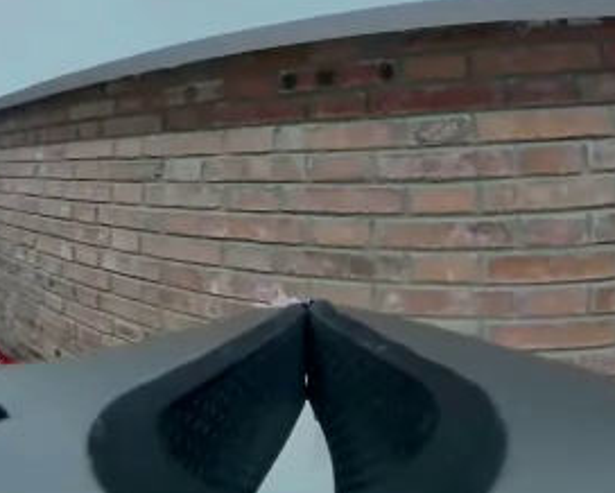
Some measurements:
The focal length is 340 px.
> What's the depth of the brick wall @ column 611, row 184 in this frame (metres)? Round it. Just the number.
0.45
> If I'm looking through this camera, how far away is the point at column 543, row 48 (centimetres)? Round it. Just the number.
44
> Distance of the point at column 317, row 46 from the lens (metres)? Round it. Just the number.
0.57
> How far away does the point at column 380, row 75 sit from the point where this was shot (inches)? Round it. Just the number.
21
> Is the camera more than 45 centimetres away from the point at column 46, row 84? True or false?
True
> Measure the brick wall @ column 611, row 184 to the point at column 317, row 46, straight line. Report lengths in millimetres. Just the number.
584
